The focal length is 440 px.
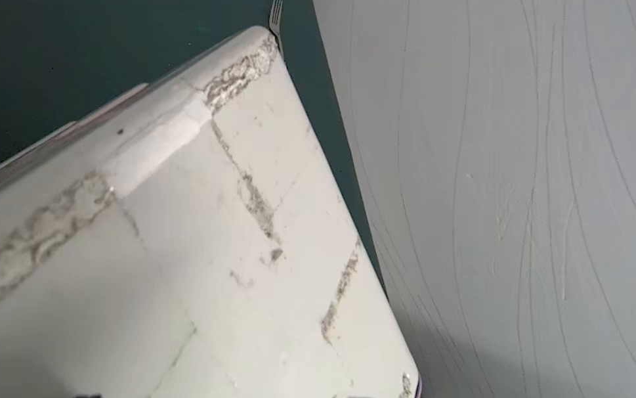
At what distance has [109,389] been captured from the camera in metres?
0.098

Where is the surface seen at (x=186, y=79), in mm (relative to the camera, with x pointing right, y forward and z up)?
(-45, 140, 37)

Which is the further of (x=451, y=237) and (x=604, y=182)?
(x=451, y=237)

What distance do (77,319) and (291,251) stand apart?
0.301 ft

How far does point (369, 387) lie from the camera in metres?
0.206

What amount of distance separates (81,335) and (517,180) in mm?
675

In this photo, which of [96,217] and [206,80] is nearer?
[96,217]

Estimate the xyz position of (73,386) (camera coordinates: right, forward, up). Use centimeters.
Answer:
(-5.5, 9.1, -3.9)

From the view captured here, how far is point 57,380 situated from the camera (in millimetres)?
88

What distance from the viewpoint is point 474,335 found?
73.8 cm

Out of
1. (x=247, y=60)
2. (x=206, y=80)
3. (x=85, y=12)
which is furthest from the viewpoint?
(x=85, y=12)

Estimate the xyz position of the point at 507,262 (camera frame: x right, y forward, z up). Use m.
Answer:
(0.257, 0.704, -0.082)

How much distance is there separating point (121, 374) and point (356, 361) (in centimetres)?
12.0

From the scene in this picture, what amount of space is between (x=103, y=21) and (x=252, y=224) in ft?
1.030

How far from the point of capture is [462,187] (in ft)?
2.348

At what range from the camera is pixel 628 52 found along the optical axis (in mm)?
621

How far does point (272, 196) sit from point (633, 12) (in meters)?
0.628

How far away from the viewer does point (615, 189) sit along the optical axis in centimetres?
64.3

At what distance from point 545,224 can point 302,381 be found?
0.596 m

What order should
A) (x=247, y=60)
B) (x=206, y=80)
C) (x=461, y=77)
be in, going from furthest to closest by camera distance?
(x=461, y=77) → (x=247, y=60) → (x=206, y=80)

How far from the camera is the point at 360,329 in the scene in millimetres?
208

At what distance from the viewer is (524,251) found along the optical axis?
2.272 feet

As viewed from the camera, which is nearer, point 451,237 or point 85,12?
point 85,12
